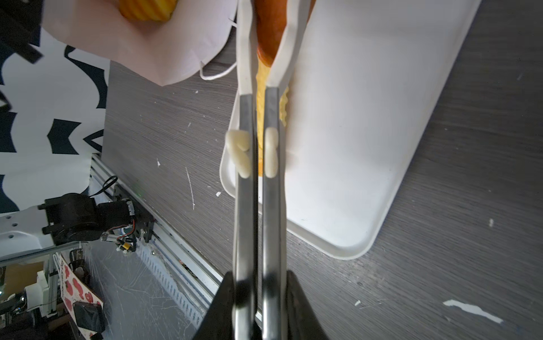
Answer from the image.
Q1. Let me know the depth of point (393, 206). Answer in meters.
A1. It's 0.189 meters away.

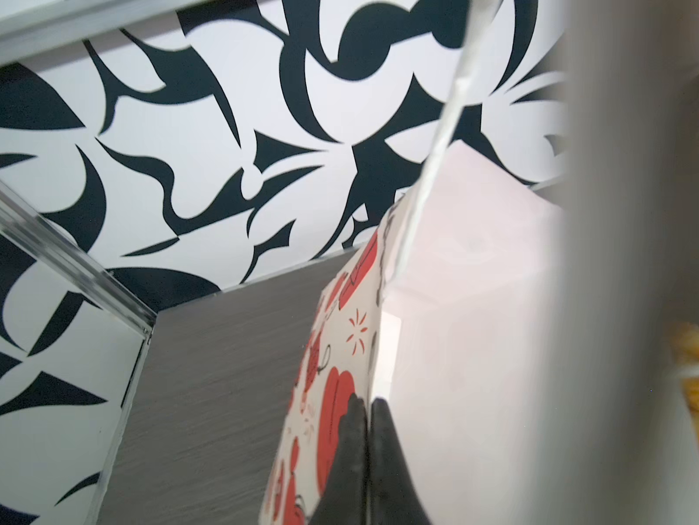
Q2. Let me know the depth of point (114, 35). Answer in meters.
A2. It's 0.339 meters away.

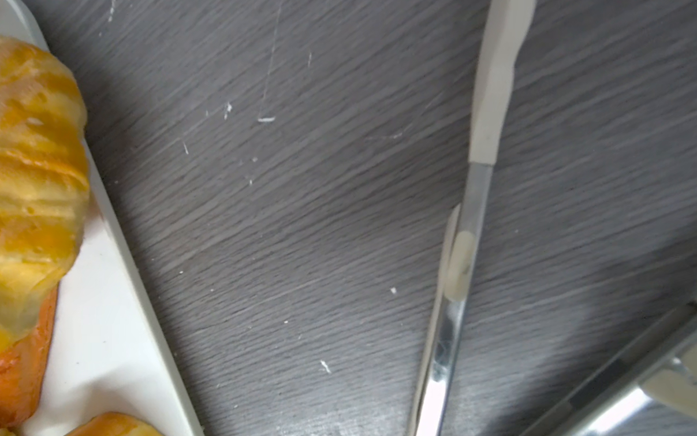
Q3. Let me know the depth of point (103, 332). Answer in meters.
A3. It's 0.182 meters away.

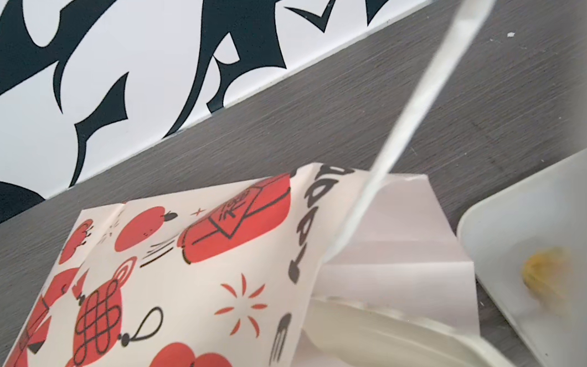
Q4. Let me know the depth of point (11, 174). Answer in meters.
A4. It's 0.459 meters away.

